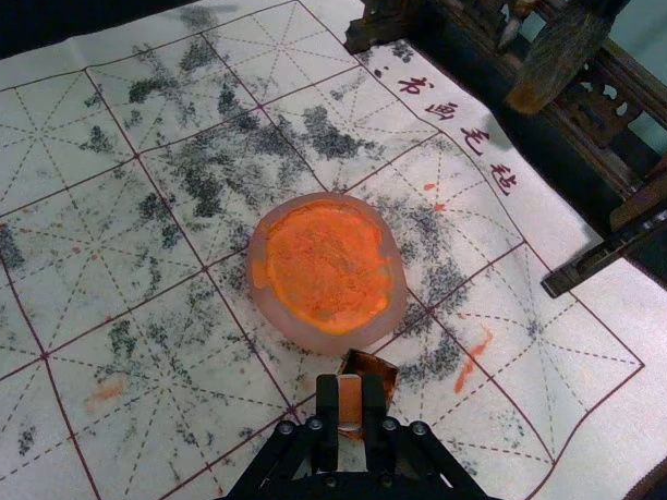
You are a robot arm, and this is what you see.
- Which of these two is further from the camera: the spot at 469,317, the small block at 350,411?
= spot at 469,317
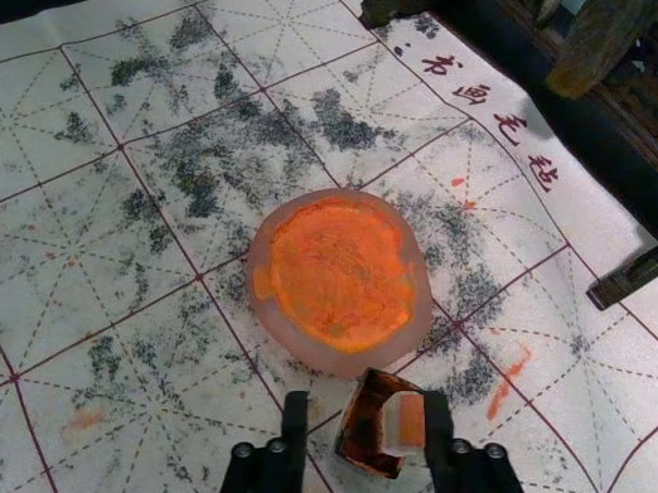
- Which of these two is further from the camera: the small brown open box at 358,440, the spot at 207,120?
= spot at 207,120
